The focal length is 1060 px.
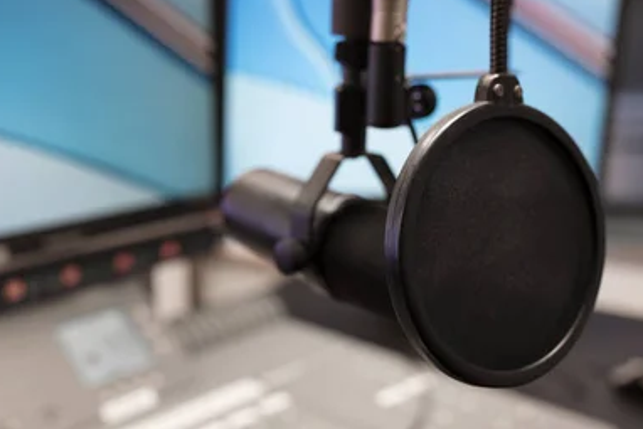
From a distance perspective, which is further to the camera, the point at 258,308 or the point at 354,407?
the point at 258,308

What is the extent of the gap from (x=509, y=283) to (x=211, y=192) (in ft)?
2.66

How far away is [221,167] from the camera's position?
54.3 inches

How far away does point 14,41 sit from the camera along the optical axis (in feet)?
3.77

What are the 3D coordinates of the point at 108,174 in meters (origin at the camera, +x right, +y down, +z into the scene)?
(-0.25, -0.05, 1.26)

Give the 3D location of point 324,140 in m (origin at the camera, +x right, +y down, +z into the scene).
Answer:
(0.00, -0.08, 1.20)

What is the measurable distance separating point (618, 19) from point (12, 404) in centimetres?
93

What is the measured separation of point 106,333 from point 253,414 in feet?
0.69

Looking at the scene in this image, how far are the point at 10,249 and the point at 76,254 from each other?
0.09 m

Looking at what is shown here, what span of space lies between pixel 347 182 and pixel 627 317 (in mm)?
864

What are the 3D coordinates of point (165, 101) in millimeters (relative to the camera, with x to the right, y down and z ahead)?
(-191, -138, 1309)

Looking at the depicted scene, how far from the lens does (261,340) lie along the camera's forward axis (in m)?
1.44

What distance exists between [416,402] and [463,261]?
0.70 m

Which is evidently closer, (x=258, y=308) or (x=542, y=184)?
(x=542, y=184)

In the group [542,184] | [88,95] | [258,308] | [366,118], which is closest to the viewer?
[542,184]

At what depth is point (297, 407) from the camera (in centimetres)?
124

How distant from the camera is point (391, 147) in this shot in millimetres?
779

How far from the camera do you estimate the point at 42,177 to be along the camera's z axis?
1.20 meters

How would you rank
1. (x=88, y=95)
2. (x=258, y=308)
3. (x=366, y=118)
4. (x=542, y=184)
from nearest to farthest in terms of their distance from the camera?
(x=542, y=184) < (x=366, y=118) < (x=88, y=95) < (x=258, y=308)

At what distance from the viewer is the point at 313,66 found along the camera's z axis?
1.35 meters

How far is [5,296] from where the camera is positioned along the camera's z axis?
1182 millimetres

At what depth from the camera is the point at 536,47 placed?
1.41m
